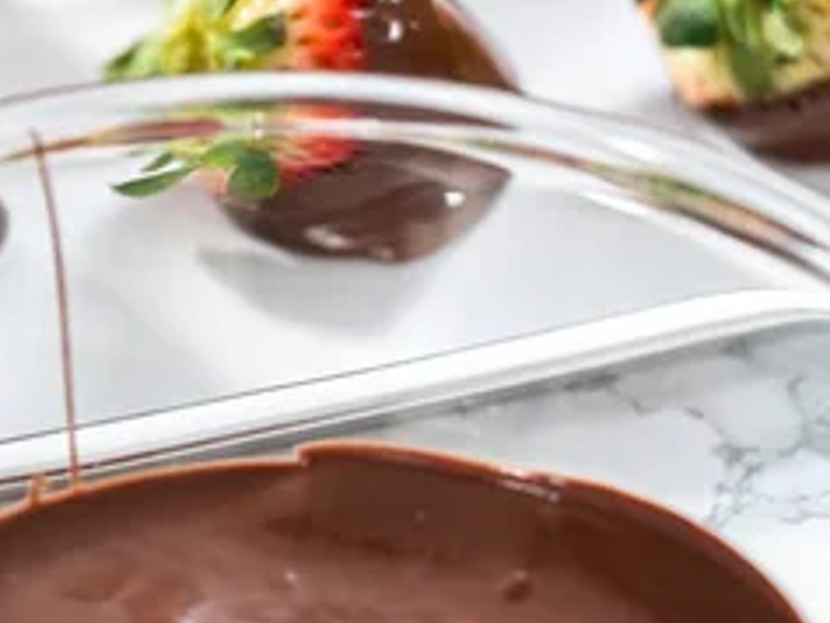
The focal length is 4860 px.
The chocolate drizzle line at <61, 309> — how wide is it in reality (mm)? Answer in a sentence.
Answer:
Side to side, the width of the chocolate drizzle line at <61, 309> is about 1 mm.
Estimate the camera's range to the chocolate drizzle line at <61, 309>. Answer in mm. Answer in a sentence.
Answer:
The chocolate drizzle line at <61, 309> is at a depth of 446 mm.
